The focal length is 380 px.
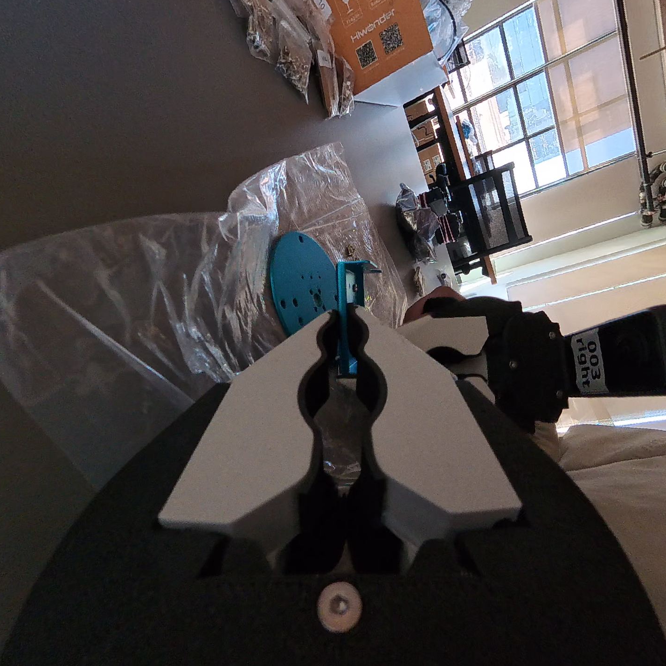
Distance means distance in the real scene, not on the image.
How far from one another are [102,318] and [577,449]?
0.401m

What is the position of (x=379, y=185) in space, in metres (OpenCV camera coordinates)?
(0.051, -0.158, 0.410)

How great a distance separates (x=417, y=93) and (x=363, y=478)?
641 mm

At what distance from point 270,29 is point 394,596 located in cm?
30.1

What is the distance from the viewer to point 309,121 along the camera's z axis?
10.94 inches

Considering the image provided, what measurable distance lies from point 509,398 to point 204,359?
19.2cm

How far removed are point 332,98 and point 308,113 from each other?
49 mm

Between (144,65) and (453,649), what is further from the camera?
(144,65)

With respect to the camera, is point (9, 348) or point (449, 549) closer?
point (449, 549)

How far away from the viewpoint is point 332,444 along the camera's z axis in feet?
0.639

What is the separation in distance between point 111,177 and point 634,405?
3.024 meters

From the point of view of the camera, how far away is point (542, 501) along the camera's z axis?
6.5 centimetres

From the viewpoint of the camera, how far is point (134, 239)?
11.2 centimetres

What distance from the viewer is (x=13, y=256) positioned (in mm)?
85

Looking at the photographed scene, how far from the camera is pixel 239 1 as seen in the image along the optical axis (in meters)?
0.218

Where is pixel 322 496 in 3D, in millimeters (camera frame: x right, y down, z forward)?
(-5, 73, 165)

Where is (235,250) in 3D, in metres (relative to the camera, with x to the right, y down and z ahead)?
(-0.040, -0.034, 0.159)

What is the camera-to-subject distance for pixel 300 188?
9.18 inches

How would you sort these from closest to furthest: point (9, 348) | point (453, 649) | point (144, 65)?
point (453, 649) < point (9, 348) < point (144, 65)

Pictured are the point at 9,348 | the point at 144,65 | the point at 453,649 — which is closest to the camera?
the point at 453,649

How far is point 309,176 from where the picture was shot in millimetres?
251

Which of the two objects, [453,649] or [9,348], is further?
[9,348]

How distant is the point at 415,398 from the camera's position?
8.9cm
